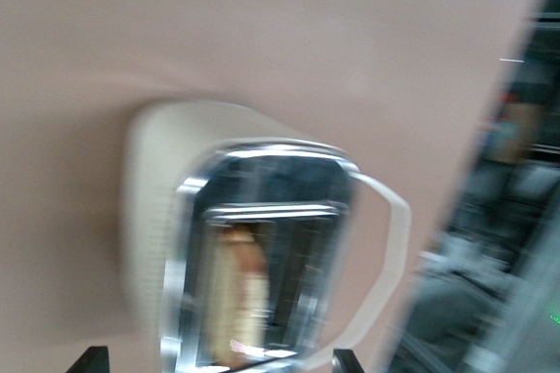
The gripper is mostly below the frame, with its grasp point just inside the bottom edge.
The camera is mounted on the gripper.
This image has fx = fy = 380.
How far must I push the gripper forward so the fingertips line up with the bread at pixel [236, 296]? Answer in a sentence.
I'd say 12.4cm.

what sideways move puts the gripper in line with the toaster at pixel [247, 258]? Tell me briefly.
Just about 1.0cm to the right.

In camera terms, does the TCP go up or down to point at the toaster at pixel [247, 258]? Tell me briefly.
Should be up.

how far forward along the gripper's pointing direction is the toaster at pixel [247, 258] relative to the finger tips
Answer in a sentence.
The toaster at pixel [247, 258] is 11.6cm ahead.

